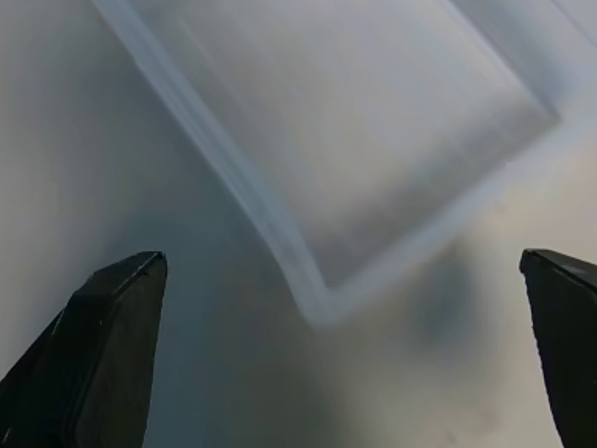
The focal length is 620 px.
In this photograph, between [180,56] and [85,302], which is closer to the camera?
[85,302]

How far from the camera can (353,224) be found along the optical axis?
0.16 meters

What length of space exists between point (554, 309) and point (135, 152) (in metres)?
0.11

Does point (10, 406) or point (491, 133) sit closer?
point (10, 406)

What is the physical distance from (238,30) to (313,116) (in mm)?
33

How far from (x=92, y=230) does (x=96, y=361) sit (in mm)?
70

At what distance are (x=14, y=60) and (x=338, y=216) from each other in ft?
0.33

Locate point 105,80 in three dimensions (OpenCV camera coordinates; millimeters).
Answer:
(-54, -40, 171)

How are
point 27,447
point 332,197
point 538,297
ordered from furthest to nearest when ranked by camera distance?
point 332,197, point 538,297, point 27,447

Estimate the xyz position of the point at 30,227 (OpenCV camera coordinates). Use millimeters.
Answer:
(-69, 1, 156)

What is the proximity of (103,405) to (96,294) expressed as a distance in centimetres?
2.1

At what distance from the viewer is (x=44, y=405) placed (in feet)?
0.28

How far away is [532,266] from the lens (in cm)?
11.9

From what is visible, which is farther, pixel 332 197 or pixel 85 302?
pixel 332 197

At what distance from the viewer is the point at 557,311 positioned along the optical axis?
10.8 cm

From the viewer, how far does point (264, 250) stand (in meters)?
0.16

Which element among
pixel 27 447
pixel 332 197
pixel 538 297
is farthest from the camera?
pixel 332 197

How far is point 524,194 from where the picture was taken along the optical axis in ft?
0.54

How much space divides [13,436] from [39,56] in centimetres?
12.4

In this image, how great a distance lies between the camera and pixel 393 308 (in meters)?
0.15

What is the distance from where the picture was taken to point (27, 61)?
0.564 ft

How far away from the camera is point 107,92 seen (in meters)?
0.17

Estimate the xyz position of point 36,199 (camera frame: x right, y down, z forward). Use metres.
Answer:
(-0.068, -0.006, 0.158)
